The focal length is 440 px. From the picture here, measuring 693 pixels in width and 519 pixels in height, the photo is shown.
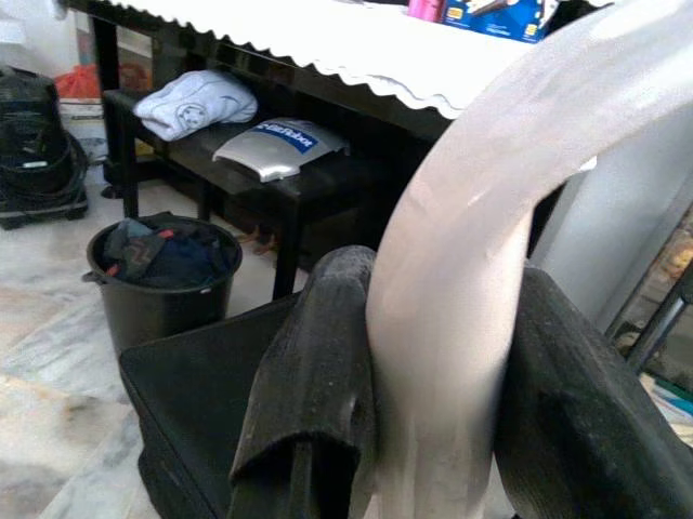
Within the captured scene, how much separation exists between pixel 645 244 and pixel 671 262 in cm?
27.4

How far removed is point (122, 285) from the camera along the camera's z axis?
30.74 inches

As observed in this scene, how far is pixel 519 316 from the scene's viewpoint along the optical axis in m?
0.068

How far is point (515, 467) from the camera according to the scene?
68mm

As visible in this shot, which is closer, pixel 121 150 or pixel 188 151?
pixel 188 151

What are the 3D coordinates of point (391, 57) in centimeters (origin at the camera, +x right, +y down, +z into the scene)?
(6.6, -30.4, 68.6)

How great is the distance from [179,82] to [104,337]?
0.603 metres

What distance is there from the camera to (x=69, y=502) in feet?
2.348

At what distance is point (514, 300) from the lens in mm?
60

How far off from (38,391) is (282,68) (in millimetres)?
790

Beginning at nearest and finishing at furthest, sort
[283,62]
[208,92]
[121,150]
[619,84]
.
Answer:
[619,84] → [283,62] → [208,92] → [121,150]

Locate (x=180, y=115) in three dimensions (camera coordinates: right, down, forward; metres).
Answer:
(-0.353, -0.286, 0.916)

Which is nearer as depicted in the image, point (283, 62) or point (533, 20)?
point (533, 20)

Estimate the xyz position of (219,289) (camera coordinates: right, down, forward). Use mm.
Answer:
(-255, 73, 861)

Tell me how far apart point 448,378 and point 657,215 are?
123.3 cm

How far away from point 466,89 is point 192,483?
0.635m

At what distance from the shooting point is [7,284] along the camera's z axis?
106.8 centimetres

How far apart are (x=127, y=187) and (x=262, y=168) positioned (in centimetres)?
62.0

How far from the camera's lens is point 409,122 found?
696mm

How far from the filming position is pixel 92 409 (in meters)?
0.851

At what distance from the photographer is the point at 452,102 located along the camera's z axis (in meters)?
0.646

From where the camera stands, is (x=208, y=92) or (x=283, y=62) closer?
(x=283, y=62)

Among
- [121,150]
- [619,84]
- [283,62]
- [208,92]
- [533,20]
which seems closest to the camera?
[619,84]
